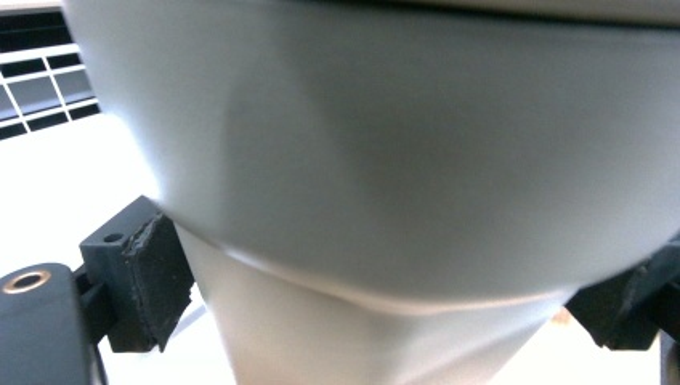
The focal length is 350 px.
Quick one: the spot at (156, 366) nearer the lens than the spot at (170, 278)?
No.
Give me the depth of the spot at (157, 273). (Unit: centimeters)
7.5 cm.
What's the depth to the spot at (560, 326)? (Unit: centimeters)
37.2 cm.
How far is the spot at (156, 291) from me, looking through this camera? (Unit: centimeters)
7.5 cm.
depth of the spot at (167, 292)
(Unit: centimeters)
7.8 cm.
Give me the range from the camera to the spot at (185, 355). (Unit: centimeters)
30.5 cm.
